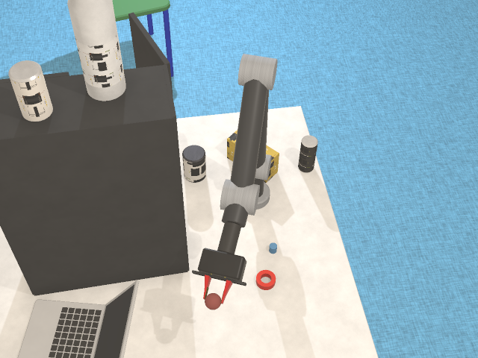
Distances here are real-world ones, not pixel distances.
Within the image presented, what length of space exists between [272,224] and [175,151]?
621 millimetres

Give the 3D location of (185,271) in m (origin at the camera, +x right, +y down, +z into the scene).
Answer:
(-0.158, 0.275, 1.913)

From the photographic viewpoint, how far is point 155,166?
1525 mm

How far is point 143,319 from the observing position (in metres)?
1.82

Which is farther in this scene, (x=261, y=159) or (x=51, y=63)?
(x=51, y=63)

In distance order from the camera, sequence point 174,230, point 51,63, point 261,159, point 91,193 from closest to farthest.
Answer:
point 91,193, point 174,230, point 261,159, point 51,63

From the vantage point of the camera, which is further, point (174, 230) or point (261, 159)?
point (261, 159)

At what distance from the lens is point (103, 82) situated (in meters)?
1.40

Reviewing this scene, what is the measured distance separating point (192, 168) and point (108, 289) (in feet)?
1.52

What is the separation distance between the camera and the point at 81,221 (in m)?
1.64

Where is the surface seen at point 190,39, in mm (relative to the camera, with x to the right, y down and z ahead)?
(-279, -794, 3695)

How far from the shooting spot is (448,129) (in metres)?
3.28

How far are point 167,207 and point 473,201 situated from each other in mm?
1842

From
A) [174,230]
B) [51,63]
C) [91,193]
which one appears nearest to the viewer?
[91,193]

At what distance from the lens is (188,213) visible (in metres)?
2.05

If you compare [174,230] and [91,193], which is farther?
[174,230]

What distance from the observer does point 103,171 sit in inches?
59.25

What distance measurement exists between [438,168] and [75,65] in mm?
1990

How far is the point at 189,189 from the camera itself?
6.933 ft

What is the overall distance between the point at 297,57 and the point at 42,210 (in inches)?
91.23

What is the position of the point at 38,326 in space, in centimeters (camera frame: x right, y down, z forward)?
(-55.3, 40.7, 178.6)

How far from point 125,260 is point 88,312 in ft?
0.59

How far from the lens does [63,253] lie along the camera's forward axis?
67.98 inches
